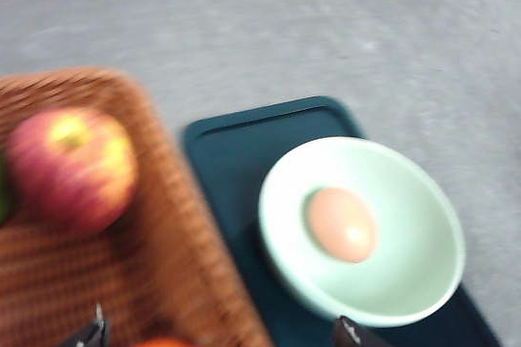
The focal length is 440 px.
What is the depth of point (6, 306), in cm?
26.8
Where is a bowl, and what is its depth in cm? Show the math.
Location: (410, 275)
Edge pixels: (259, 211), (464, 251)
Span in the image = √((464 − 259)² + (251 − 211)²) = 209 px
Real span ≈ 14.4 cm
Distance from the camera = focal length × real span / span in the image = 440 × 14.4 / 209 = 30.3 cm
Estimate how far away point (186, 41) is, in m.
0.425
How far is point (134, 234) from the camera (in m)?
0.306
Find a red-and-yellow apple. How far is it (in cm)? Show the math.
Location: (70, 154)
Edge pixels: (54, 109), (95, 231)
Span in the image = √((95 − 54)² + (231 − 109)²) = 129 px
Real span ≈ 7.7 cm
Distance from the camera = focal length × real span / span in the image = 440 × 7.7 / 129 = 26.3 cm
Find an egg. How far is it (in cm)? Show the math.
Location: (340, 219)
Edge pixels: (312, 194), (371, 253)
Span in the image = √((371 − 312)² + (253 − 194)²) = 83 px
Real span ≈ 6.1 cm
Distance from the camera = focal length × real span / span in the image = 440 × 6.1 / 83 = 32.3 cm
